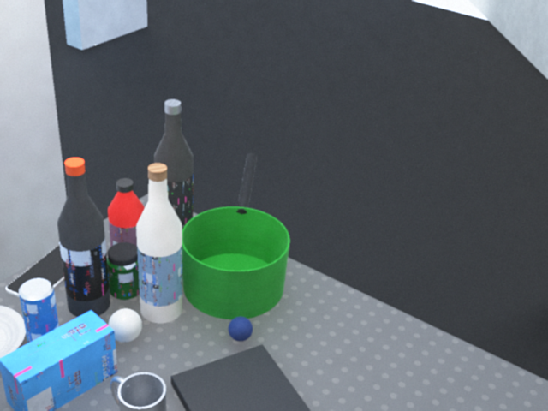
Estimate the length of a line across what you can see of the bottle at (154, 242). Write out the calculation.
Real size ~ 7.3 cm
Edges: (137, 243), (180, 241)
Size in the image = sqrt((180 - 137)**2 + (243 - 241)**2) = 43 px
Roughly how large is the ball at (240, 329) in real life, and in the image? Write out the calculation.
Real size ~ 4.1 cm
Edges: (240, 317), (240, 341)
Size in the image = 341 - 317 = 24 px
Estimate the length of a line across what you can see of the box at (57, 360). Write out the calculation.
Real size ~ 11.3 cm
Edges: (44, 334), (76, 397)
Size in the image = sqrt((76 - 44)**2 + (397 - 334)**2) = 71 px
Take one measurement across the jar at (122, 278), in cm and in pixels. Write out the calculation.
Real size ~ 10.4 cm
Edges: (121, 242), (124, 299)
Size in the image = sqrt((124 - 121)**2 + (299 - 242)**2) = 57 px
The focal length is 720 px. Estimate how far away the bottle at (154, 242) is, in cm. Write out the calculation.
Distance = focal length * real size / size in the image = 720 * 7.3 / 43 = 122.2 cm
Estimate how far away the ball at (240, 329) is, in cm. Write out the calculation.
Distance = focal length * real size / size in the image = 720 * 4.1 / 24 = 123.0 cm
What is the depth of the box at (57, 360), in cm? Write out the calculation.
Distance = focal length * real size / size in the image = 720 * 11.3 / 71 = 114.6 cm
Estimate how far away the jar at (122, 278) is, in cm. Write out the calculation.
Distance = focal length * real size / size in the image = 720 * 10.4 / 57 = 131.4 cm
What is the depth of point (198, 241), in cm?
140.9
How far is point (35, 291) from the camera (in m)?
1.142
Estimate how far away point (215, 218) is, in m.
1.411
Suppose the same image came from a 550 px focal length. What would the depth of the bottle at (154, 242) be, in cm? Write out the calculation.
Distance = focal length * real size / size in the image = 550 * 7.3 / 43 = 93.4 cm
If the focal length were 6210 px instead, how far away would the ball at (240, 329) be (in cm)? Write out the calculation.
Distance = focal length * real size / size in the image = 6210 * 4.1 / 24 = 1060.9 cm
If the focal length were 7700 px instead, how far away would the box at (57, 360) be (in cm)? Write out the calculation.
Distance = focal length * real size / size in the image = 7700 * 11.3 / 71 = 1225.5 cm
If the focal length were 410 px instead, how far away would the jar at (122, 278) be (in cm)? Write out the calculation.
Distance = focal length * real size / size in the image = 410 * 10.4 / 57 = 74.8 cm
